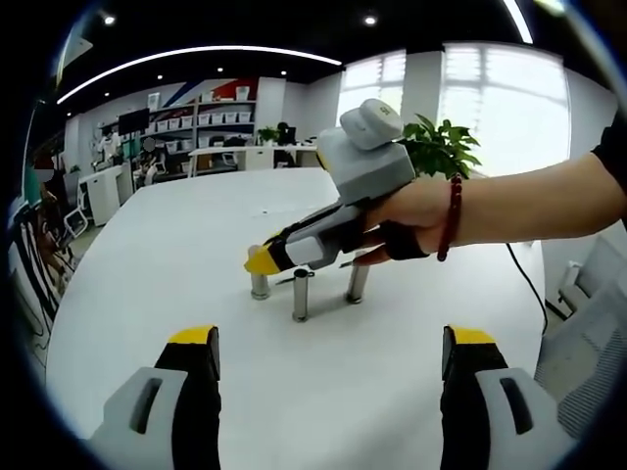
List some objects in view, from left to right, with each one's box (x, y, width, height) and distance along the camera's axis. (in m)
white desk: [188, 145, 128, 32]; 2.563 m
white storage bin: [198, 114, 13, 11]; 3.617 m
white storage bin: [236, 86, 14, 15]; 3.880 m
silver metal cylinder: [248, 245, 22, 56]; 0.230 m
green potted plant: [258, 126, 21, 19]; 2.961 m
silver metal cylinder: [292, 268, 17, 54]; 0.187 m
silver metal cylinder: [345, 265, 24, 39]; 0.229 m
green potted plant: [399, 114, 82, 65]; 0.637 m

